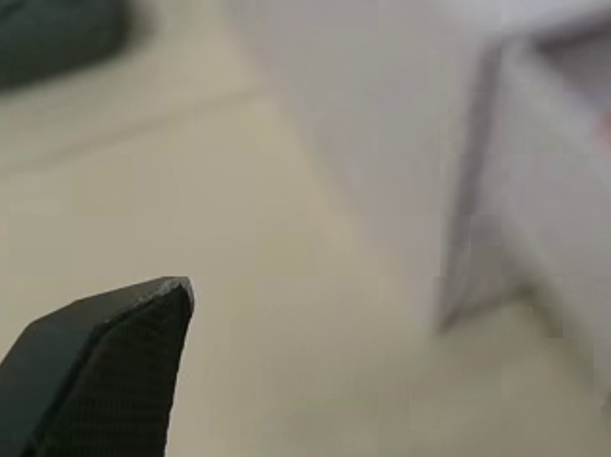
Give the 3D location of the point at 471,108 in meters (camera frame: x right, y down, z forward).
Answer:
(0.041, -0.030, 0.184)

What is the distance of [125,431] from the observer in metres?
0.079

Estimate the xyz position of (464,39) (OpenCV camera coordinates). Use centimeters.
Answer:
(3.7, -4.5, 17.7)

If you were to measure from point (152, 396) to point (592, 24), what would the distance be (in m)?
0.147

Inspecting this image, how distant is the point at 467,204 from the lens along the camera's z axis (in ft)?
0.687

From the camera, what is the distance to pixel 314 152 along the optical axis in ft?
1.014

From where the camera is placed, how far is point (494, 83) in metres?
0.179

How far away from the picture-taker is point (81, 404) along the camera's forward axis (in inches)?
2.71

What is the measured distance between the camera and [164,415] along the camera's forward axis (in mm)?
92

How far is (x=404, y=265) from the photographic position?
26.0 centimetres

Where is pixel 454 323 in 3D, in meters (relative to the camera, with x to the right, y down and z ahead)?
(0.052, 0.034, 0.264)

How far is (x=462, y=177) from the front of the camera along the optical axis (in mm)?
200

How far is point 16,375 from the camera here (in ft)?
0.233

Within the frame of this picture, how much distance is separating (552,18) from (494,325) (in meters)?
0.122

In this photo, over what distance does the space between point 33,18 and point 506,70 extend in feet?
0.763

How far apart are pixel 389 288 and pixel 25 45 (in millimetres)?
184
